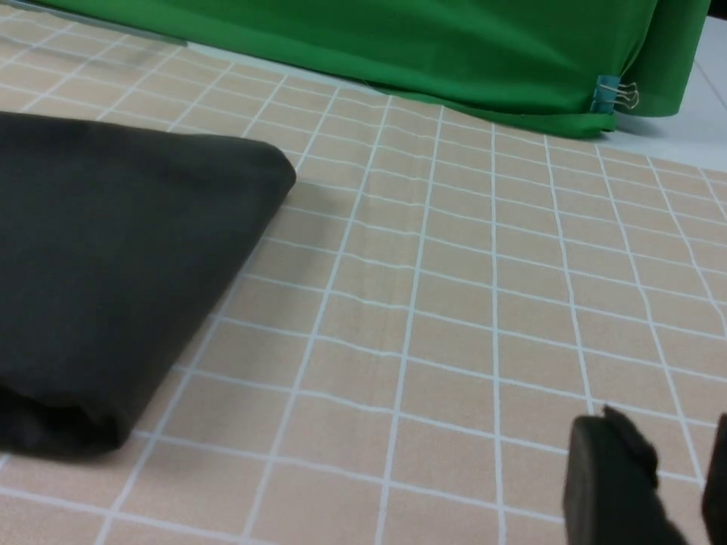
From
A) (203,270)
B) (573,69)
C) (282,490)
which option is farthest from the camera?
(573,69)

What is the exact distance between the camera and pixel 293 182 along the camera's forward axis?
44.1 cm

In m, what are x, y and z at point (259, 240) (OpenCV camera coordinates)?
(-0.059, -0.018, 0.396)

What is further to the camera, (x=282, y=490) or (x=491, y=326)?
(x=491, y=326)

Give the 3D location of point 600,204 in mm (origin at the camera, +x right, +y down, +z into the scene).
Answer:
(177, -51, 503)

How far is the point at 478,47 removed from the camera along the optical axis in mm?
597

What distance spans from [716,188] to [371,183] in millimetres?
291

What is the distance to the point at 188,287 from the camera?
0.330m

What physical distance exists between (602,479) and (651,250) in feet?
1.333

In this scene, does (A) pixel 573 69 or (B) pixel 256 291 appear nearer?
(B) pixel 256 291

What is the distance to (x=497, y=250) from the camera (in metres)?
0.431

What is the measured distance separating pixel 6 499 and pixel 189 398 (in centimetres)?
7.5

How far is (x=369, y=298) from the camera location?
37.2 cm

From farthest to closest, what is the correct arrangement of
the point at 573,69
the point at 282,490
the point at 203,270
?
the point at 573,69 > the point at 203,270 > the point at 282,490

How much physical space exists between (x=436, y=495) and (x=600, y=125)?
0.432 meters

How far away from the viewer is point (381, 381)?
324 mm

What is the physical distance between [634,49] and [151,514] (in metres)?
0.525

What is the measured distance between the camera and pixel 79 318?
29.2 cm

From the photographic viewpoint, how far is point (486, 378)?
33.3 centimetres

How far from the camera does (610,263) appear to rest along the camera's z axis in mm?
434

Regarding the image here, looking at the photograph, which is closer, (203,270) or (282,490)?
(282,490)

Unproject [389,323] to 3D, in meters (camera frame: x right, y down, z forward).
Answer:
(0.014, 0.027, 0.359)

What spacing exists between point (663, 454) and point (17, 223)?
326 millimetres
